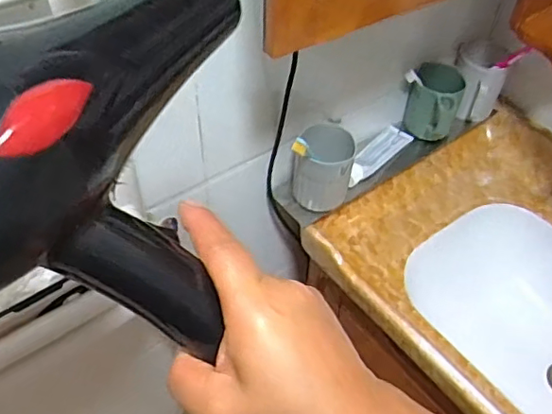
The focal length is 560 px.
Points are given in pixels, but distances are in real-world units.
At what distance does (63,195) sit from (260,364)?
0.11 m

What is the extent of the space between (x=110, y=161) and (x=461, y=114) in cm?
86.0

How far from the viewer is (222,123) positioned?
2.399ft

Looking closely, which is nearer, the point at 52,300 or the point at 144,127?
the point at 144,127

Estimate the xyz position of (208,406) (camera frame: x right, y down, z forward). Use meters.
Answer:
(-0.030, 0.089, 0.252)

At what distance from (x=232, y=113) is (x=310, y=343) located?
0.51m

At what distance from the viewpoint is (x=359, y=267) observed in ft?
2.78

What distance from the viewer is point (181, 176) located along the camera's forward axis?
73.9 centimetres

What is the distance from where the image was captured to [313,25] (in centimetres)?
52.9

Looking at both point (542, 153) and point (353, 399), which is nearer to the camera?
point (353, 399)

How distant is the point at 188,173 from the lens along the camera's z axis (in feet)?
2.44

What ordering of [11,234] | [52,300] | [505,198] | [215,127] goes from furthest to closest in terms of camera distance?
[505,198] > [215,127] > [52,300] > [11,234]

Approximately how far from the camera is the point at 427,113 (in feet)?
2.99

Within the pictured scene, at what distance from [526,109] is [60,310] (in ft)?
2.98

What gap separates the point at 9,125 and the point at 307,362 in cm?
15.3

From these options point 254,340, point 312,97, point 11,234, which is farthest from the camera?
point 312,97

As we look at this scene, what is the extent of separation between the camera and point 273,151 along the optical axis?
82.0cm

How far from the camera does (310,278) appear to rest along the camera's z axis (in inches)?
38.29

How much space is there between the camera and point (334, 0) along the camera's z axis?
523 millimetres

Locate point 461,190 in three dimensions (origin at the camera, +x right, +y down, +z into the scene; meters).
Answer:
(0.336, -0.030, 0.998)

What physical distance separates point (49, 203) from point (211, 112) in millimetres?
505

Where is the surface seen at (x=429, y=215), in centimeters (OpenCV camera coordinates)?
(26.4, 1.4, 95.2)

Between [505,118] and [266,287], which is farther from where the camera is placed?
[505,118]
